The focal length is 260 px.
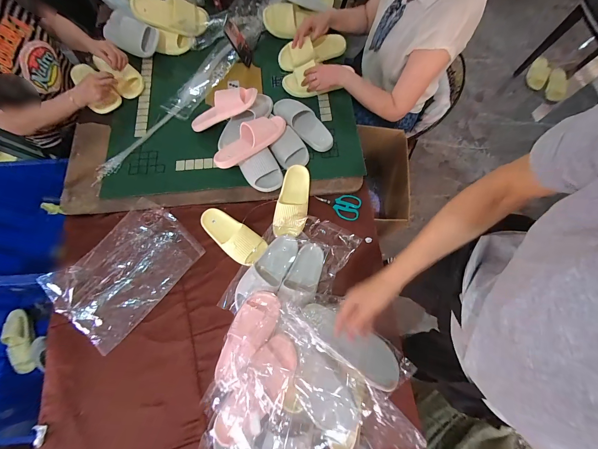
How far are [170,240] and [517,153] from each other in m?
2.000

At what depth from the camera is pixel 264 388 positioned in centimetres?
56.7

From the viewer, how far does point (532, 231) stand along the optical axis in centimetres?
28.1

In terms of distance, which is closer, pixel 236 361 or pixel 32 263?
pixel 236 361

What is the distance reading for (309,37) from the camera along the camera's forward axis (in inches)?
38.42

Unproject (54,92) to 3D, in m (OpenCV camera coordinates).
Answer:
(-0.895, -0.482, 0.935)

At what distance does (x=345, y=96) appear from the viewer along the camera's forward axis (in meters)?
0.962

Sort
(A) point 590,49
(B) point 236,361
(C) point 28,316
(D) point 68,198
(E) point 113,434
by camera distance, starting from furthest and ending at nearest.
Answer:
(A) point 590,49, (C) point 28,316, (D) point 68,198, (E) point 113,434, (B) point 236,361

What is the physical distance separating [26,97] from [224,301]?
0.978 metres

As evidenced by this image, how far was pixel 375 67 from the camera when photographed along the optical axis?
0.919 meters

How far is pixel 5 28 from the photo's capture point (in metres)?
0.821

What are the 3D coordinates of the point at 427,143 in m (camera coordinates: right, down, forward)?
(0.805, -0.510, 1.601)

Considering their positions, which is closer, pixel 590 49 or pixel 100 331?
pixel 100 331

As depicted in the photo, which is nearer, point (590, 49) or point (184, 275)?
point (184, 275)

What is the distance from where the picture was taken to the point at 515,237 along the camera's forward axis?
38.7 centimetres

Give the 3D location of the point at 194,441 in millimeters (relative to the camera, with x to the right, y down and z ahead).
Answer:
(-273, 567, 670)

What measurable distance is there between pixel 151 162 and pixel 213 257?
1.353ft

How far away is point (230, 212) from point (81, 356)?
1.902 ft

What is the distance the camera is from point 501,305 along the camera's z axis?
0.297 metres

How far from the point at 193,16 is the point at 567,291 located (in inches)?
53.60

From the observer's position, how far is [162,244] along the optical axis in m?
0.802

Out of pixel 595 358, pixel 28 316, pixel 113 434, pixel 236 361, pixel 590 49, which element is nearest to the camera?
pixel 595 358

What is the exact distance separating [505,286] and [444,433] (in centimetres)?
83.7
